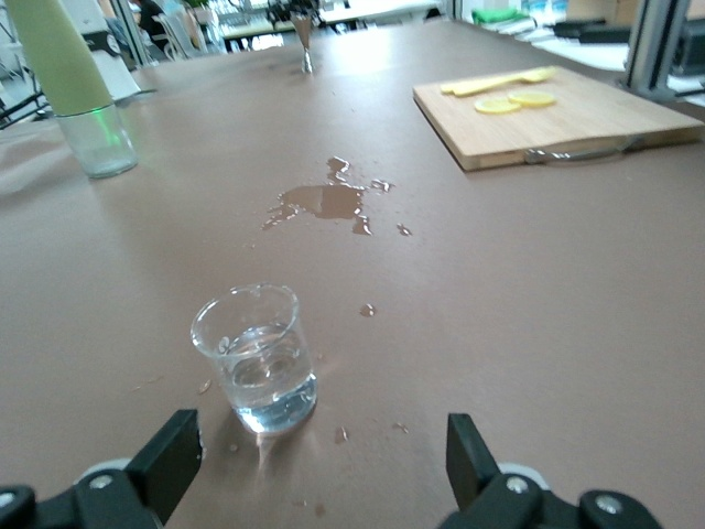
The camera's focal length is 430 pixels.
Input: alignment move for the cup near (248,331)? (in cm) Roughly is fine.
Output: left by 5 and up by 1
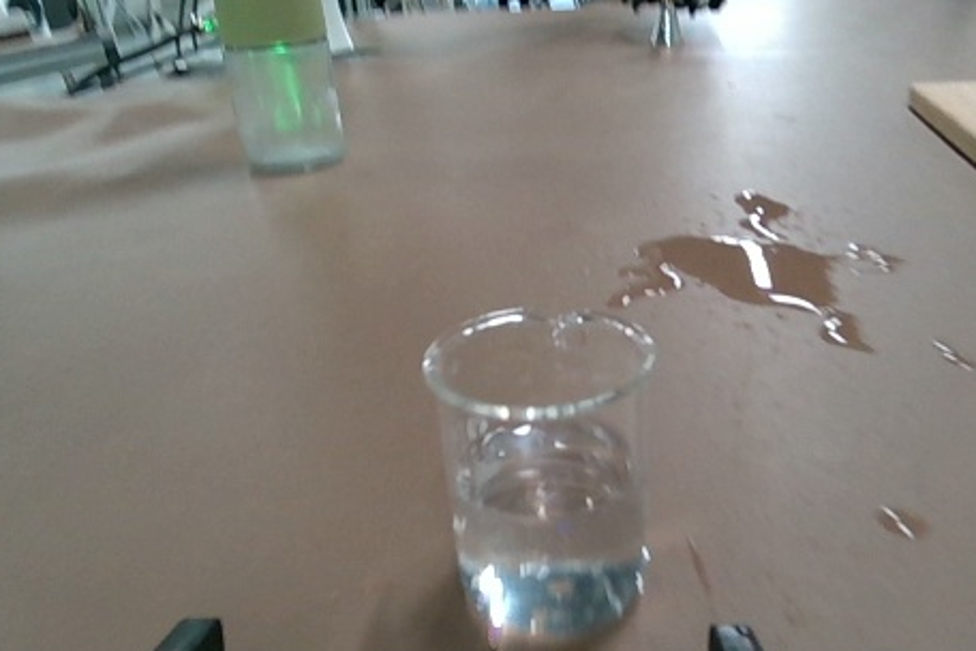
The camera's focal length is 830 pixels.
Input: alignment move for the cup near (538,390)? (in cm) Roughly is fine.
Output: right by 1 and up by 4
